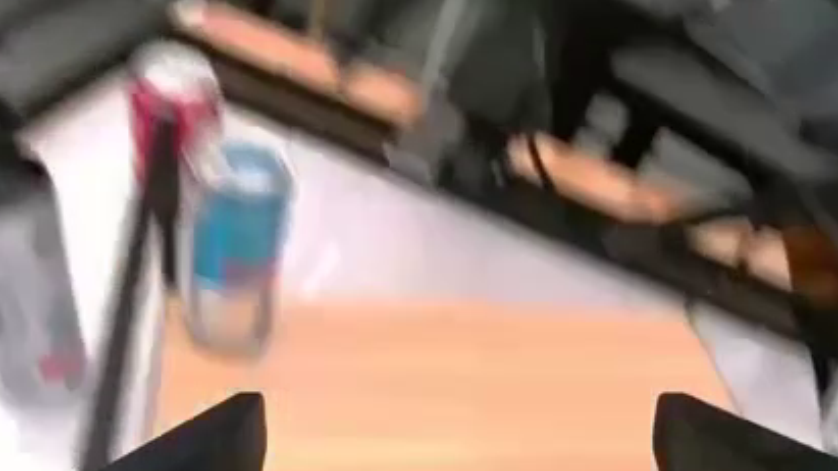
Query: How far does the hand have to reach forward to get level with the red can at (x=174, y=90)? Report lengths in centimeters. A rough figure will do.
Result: 38 cm.
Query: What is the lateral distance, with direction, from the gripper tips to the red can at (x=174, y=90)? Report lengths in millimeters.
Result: Left by 165 mm.
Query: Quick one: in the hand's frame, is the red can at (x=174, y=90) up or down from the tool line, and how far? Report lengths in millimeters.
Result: Up by 39 mm.
